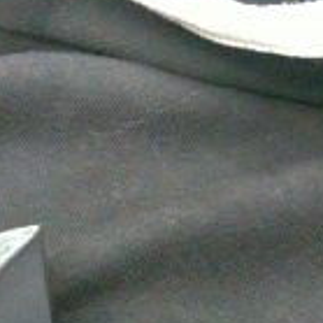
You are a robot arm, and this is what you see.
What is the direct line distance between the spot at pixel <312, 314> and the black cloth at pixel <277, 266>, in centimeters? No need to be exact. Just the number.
1
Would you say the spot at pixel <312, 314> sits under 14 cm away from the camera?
Yes.
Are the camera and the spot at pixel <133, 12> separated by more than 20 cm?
No.
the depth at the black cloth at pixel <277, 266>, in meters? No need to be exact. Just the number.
0.09
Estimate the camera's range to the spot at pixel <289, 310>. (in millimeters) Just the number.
90
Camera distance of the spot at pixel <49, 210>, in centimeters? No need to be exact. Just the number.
11
